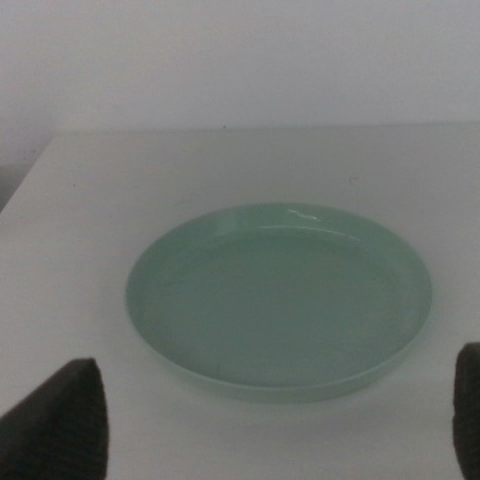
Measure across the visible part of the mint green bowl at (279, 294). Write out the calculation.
True size ~ 18.6 cm
Edge pixels: (128, 280), (428, 313)
Apparent size = sqrt((428 - 128)**2 + (313 - 280)**2) = 302 px
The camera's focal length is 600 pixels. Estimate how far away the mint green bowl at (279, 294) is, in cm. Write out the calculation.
Distance from the camera = focal length * true size / apparent size = 600 * 18.6 / 302 = 37.0 cm
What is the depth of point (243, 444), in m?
0.29
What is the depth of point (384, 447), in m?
0.28
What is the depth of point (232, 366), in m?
0.33
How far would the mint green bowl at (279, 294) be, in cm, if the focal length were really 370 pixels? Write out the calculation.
Distance from the camera = focal length * true size / apparent size = 370 * 18.6 / 302 = 22.8 cm
